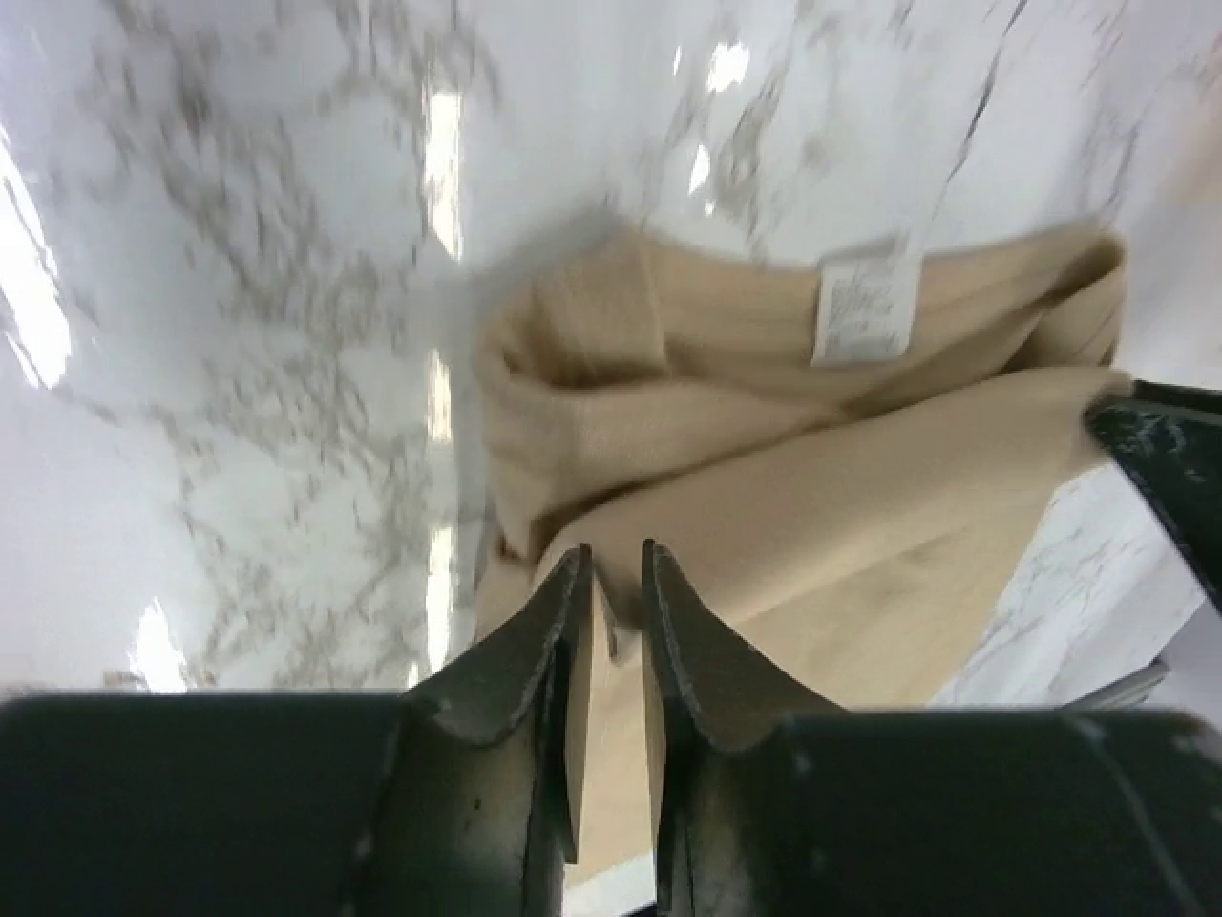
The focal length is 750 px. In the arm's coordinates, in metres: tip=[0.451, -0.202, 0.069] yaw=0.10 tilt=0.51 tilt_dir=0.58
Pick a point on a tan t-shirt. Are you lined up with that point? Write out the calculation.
Tan t-shirt: at (860, 518)
Where the gripper would land: (561, 482)
Offset right in the picture ~ 0.069 m
Offset up in the picture ~ -0.020 m
Picture right, in the arm's axes = (cos(yaw), sin(yaw)) = (cos(0.10), sin(0.10)) = (0.995, 0.100)
Picture up, in the arm's axes = (-sin(yaw), cos(yaw)) = (-0.100, 0.995)
Move = offset right * picture right + offset up * picture up = 0.069 * (0.995, 0.100) + (-0.020) * (-0.100, 0.995) = (0.071, -0.013) m
New position = tip + move = (0.451, -0.202) + (0.071, -0.013) = (0.522, -0.215) m
Distance to move = sqrt(0.071**2 + (-0.013)**2) = 0.072 m
Lined up (within 0.02 m)? 0.072 >= 0.02, so no
